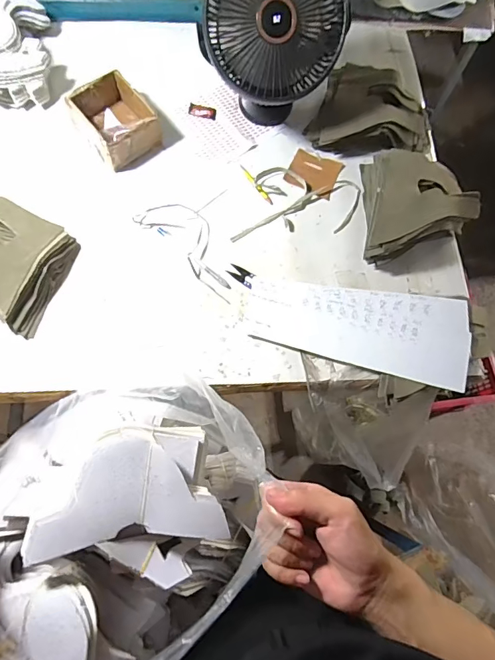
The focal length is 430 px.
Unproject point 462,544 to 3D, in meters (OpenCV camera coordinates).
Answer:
(0.648, 0.644, 1.289)

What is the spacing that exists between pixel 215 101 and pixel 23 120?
337 mm

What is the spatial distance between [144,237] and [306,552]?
19.82 inches

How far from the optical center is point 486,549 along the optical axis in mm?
1261

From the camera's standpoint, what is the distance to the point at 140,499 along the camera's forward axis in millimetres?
389

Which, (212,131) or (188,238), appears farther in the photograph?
(212,131)

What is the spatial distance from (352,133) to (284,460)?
1.002 m

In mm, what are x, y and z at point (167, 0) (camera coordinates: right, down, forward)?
(-153, -630, 818)

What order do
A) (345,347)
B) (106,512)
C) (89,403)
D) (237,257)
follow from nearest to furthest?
(106,512)
(89,403)
(345,347)
(237,257)

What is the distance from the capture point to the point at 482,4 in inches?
47.39

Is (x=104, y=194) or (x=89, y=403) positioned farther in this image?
(x=104, y=194)

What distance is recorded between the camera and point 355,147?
0.740 metres

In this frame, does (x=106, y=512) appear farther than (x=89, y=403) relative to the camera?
No

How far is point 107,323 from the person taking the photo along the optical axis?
0.636 m

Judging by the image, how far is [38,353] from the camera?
24.06 inches

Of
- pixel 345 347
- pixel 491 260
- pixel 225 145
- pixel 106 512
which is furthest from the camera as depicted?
pixel 491 260

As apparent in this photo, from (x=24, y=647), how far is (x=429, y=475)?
4.000 ft

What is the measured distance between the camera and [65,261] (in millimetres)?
639

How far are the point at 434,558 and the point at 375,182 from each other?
0.719 meters

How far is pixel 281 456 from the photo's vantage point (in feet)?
4.537

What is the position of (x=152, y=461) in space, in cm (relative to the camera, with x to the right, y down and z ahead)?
(-8.8, 12.1, 39.7)

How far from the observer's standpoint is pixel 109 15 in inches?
33.35

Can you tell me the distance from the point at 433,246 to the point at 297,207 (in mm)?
224
